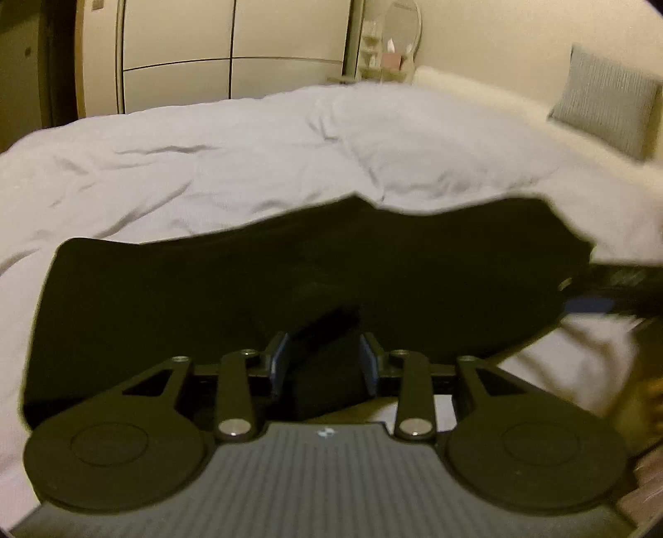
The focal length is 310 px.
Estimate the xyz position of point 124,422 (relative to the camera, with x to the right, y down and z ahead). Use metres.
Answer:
(-0.047, 0.036, 0.054)

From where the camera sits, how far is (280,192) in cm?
46.3

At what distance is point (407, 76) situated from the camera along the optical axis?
1.523 meters

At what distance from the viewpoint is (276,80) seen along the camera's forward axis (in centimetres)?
183.9

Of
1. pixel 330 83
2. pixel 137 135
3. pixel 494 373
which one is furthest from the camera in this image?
pixel 330 83

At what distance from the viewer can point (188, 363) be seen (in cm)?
8.9

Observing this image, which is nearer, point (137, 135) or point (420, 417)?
point (420, 417)

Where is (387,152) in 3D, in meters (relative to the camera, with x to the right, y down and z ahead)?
(0.116, -0.220, 0.573)

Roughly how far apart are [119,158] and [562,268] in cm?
76.0

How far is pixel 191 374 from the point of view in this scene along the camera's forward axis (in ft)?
0.290

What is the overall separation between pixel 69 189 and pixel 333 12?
2.134m

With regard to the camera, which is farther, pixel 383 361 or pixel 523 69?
pixel 523 69

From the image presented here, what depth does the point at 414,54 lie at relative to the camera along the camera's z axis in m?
1.491

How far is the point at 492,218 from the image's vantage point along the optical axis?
364mm

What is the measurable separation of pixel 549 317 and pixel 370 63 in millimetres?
2098

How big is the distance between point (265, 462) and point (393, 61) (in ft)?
6.766

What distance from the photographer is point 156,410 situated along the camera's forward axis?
61 mm
